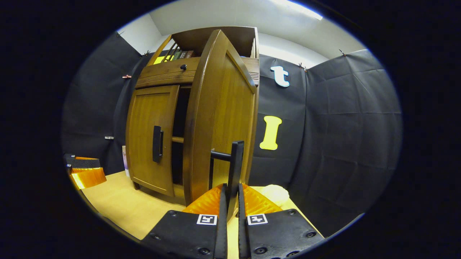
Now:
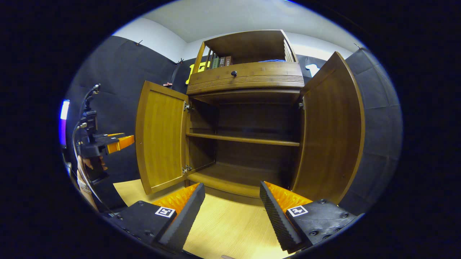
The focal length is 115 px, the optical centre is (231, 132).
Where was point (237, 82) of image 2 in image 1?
[184, 76]
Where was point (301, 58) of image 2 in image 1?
[268, 59]
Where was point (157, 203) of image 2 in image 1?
on the gripper
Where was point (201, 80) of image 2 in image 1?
[151, 74]
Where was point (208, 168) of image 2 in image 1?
hidden
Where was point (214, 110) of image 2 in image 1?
hidden
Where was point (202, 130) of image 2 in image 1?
hidden
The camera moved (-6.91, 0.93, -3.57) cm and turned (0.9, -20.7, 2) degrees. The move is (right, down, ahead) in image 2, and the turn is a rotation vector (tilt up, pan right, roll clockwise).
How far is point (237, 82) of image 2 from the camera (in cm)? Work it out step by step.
Same point in image 1: (184, 76)
Lens distortion: too large to triangulate
Estimated depth ~ 43.7 cm
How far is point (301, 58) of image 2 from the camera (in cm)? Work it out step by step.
Same point in image 1: (268, 59)
Lens distortion: too large to triangulate
Estimated depth ~ 78.8 cm
